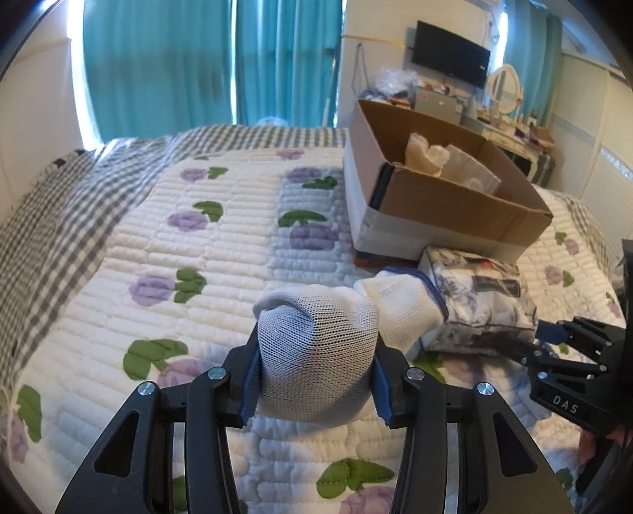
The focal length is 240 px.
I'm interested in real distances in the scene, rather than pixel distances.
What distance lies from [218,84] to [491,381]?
210.0 centimetres

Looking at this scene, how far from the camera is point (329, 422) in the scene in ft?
0.318

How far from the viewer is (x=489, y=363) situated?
164mm

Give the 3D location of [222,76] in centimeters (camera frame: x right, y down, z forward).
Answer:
(-71.7, -148.4, 137.8)

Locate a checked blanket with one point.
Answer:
[52, 222]

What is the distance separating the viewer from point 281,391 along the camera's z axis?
8.7cm

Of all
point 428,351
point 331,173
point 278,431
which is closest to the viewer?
point 278,431

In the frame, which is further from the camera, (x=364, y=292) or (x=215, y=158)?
(x=215, y=158)

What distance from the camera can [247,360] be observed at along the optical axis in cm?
8.4

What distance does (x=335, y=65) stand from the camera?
4.985 ft

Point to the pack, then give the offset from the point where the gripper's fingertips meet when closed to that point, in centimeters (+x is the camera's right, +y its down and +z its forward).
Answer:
(479, 305), offset (11.9, -0.7, 1.6)

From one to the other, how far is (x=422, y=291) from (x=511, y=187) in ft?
0.817

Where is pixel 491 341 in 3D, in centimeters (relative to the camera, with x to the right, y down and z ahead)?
(14.2, 6.0, 15.1)

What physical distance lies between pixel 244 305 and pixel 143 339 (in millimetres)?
85

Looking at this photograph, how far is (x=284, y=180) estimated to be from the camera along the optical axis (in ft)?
1.028

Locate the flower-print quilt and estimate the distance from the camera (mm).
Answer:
[198, 253], 214 mm

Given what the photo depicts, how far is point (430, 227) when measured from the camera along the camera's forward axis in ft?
0.578

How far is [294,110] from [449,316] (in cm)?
216.5

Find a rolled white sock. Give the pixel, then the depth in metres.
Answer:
(321, 356), 0.083 metres

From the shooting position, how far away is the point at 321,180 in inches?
12.46

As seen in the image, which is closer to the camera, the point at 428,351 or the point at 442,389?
the point at 442,389
